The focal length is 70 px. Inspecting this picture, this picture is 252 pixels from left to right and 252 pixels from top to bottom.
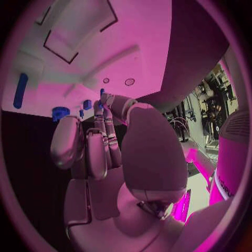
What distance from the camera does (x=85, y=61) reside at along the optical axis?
0.266ft

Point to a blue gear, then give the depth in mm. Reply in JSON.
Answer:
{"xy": [60, 111], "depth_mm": 164}

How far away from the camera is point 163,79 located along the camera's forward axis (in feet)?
0.521

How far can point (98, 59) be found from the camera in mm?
86

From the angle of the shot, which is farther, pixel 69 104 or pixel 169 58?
pixel 69 104

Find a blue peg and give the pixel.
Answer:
[21, 91]

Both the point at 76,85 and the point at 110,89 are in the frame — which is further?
the point at 110,89

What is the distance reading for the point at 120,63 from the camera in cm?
9.8

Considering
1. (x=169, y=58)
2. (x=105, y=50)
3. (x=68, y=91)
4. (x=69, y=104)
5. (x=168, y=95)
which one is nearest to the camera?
(x=105, y=50)

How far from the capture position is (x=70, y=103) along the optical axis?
0.538 feet

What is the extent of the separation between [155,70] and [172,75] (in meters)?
0.061

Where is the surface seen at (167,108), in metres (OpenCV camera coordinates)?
(0.319, -0.100, 0.461)

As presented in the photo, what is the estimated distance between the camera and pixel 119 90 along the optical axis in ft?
0.557

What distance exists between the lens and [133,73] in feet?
0.414

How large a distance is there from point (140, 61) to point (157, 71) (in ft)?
0.175

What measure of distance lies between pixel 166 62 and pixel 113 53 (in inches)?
4.15

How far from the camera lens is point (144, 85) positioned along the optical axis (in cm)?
17.4

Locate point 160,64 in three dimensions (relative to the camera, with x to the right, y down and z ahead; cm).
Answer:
(7.2, -9.8, 11.3)

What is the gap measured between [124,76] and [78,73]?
86 millimetres
